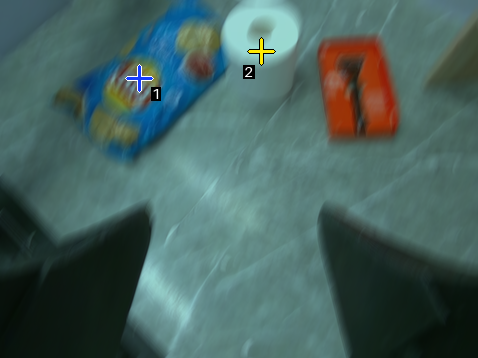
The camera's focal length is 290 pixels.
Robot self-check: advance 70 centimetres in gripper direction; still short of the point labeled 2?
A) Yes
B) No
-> B)
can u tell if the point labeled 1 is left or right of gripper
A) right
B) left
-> B)
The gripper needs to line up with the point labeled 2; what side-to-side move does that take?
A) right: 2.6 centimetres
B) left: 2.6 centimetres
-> A)
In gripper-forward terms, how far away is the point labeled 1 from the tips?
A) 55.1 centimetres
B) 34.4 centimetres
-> B)
